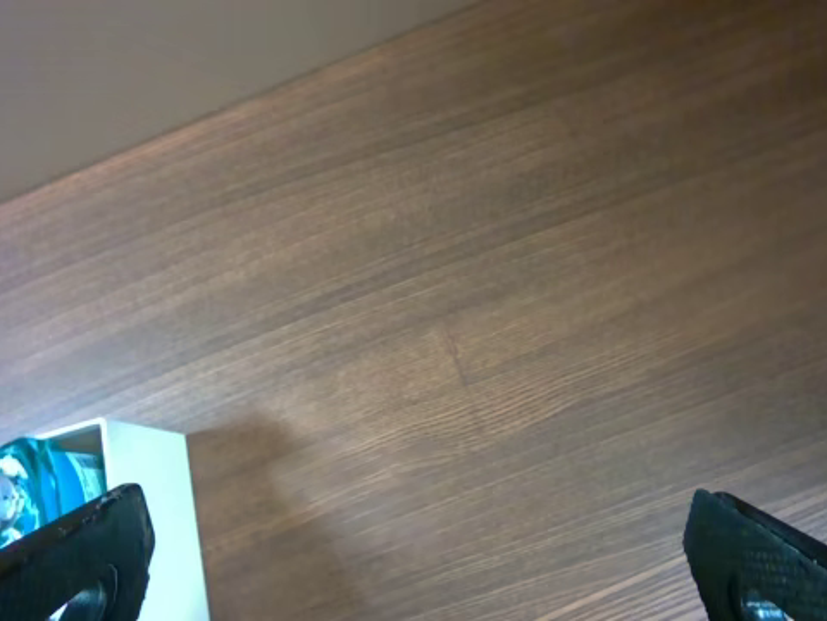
How far in the gripper's pointing direction does the bottle lie beyond the fingertips? (in mm) Answer in a sentence.
Ignoring sideways offset, the bottle is ahead of the fingertips along the approach axis by 169 mm.
Right or left: which way to slide the gripper toward the bottle? Answer in a sentence.
Horizontally, the bottle is offset from the gripper to the left.
